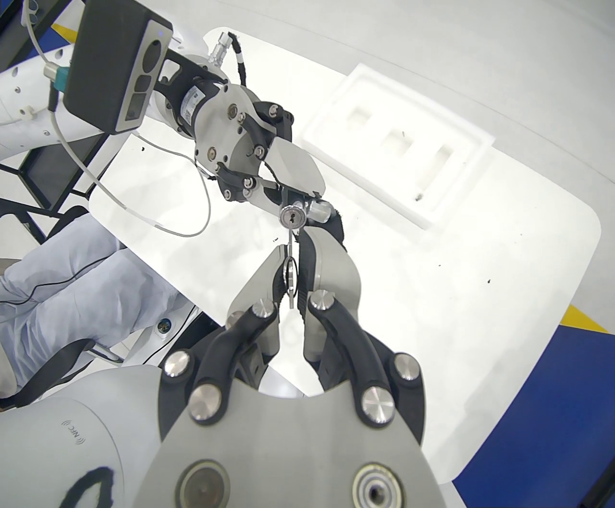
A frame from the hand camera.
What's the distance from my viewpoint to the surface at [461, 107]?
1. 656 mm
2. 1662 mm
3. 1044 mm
3
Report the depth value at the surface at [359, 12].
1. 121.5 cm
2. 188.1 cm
1
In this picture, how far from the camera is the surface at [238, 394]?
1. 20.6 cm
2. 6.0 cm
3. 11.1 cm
2
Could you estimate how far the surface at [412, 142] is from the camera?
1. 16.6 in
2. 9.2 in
1
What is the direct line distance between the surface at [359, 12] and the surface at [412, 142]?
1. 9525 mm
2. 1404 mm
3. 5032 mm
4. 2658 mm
2
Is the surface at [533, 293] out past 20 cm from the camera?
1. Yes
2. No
1
